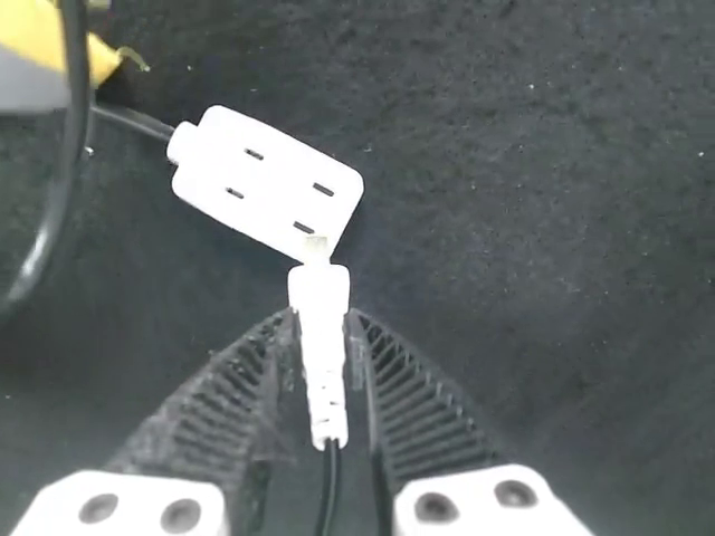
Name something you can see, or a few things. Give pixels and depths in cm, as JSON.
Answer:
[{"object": "white plug", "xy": [318, 370], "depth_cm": 12.5}]

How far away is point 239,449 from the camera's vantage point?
0.085m

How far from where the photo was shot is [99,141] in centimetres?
15.7

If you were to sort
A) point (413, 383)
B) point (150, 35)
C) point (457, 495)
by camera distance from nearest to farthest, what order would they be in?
point (457, 495) → point (413, 383) → point (150, 35)

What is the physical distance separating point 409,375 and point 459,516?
0.034m

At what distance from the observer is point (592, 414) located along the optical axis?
0.563ft

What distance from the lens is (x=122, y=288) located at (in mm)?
163

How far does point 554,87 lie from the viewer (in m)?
0.158

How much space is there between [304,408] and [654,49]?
158mm

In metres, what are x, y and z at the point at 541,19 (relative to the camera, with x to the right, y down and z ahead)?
(0.058, -0.074, 0.156)

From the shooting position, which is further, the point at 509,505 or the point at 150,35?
the point at 150,35

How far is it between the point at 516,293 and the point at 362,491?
84mm

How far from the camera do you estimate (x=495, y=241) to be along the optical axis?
0.537ft

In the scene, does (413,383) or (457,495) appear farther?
(413,383)

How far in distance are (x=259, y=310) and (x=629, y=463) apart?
13.6 cm

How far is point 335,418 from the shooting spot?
126mm

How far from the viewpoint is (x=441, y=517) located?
74 millimetres

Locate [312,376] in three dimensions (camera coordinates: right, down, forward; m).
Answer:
(-0.010, 0.029, 0.125)
